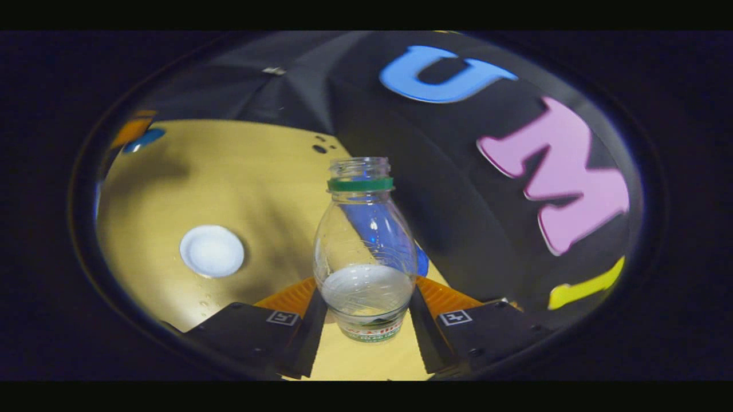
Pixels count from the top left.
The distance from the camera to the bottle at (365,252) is 91mm.
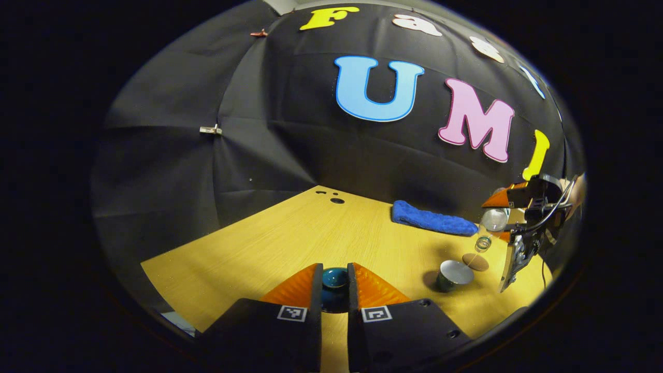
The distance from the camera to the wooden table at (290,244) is 311mm.
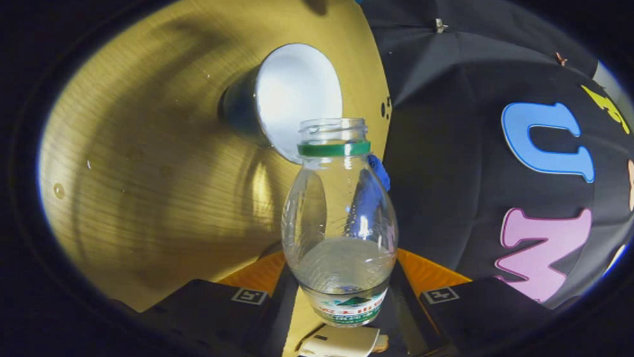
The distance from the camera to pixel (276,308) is 72mm.
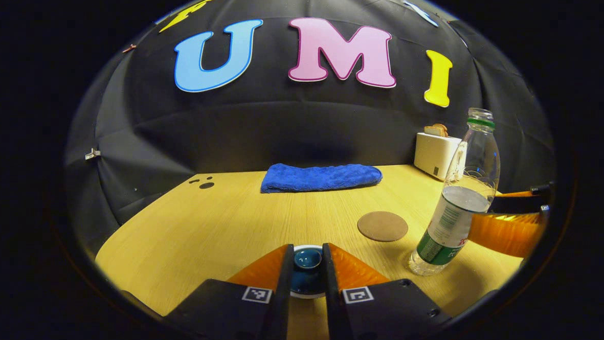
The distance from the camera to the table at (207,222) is 288mm.
